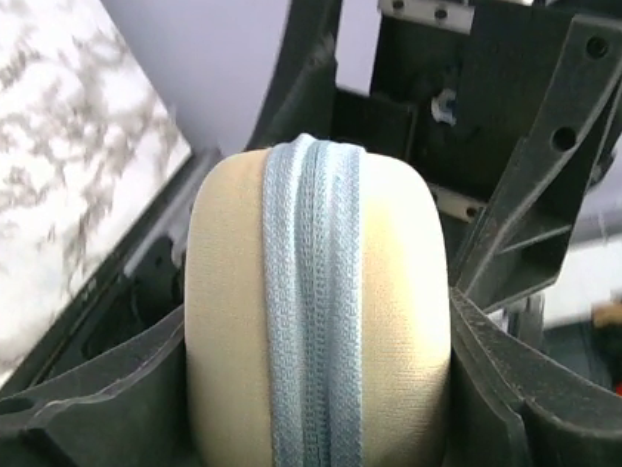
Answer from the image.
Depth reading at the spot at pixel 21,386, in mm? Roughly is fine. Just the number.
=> 528
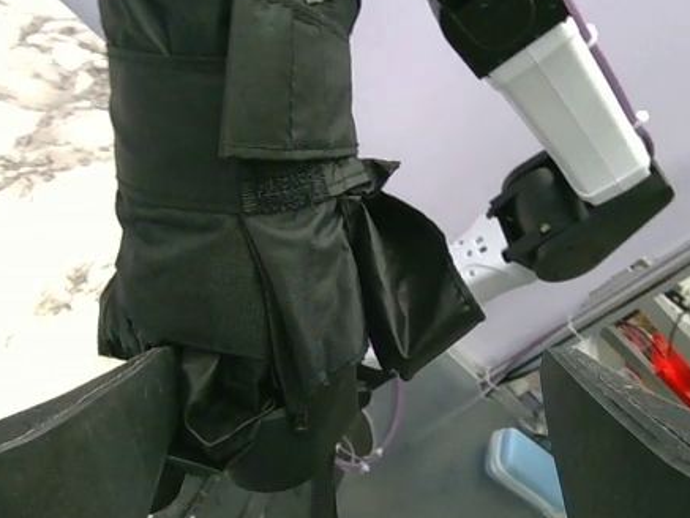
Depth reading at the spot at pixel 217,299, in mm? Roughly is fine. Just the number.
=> 132
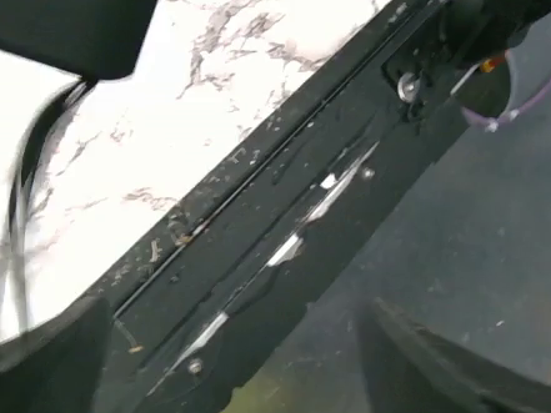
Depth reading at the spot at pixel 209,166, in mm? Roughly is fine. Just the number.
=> 411
